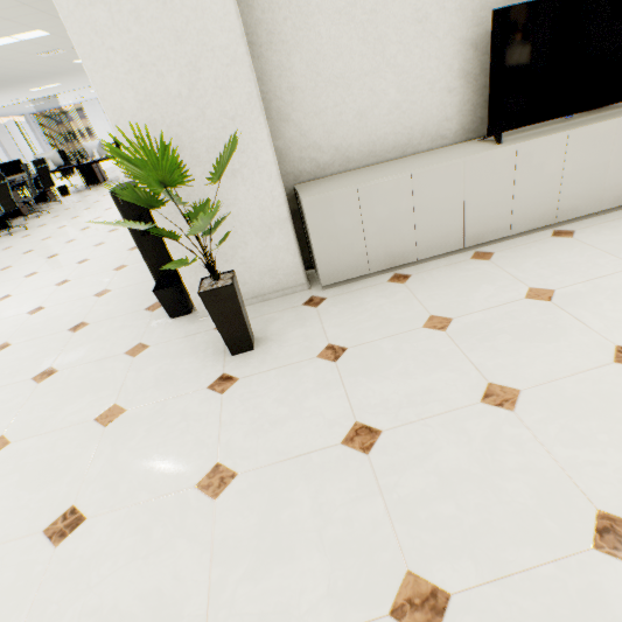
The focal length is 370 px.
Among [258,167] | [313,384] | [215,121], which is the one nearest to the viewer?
[313,384]

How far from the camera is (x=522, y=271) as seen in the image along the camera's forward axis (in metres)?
2.83

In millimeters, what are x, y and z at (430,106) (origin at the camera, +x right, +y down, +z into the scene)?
(1005, -1698, 3176)

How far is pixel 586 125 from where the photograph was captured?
9.62 ft

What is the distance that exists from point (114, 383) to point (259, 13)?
2808mm

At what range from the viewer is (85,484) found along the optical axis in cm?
201

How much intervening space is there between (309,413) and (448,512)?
88 centimetres

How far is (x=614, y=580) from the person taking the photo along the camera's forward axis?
44.2 inches

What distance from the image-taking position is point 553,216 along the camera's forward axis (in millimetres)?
3254

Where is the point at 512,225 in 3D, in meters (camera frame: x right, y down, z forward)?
(1.78, -0.74, 3.24)

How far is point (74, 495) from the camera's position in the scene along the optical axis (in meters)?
1.96

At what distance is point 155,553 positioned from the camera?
158cm

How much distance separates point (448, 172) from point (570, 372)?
1.78 metres

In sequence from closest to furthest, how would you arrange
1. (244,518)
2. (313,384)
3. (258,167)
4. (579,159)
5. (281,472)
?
(244,518), (281,472), (313,384), (258,167), (579,159)

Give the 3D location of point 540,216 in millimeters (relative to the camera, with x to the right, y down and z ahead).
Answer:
(2030, -825, 3235)

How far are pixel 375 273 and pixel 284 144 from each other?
1.30m

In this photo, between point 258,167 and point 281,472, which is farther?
point 258,167

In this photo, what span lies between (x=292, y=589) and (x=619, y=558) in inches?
45.0

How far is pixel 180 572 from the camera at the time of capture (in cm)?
149

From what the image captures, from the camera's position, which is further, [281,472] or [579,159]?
[579,159]

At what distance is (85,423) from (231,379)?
3.16 ft

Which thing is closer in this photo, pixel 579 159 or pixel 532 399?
pixel 532 399

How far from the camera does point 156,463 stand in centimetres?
202
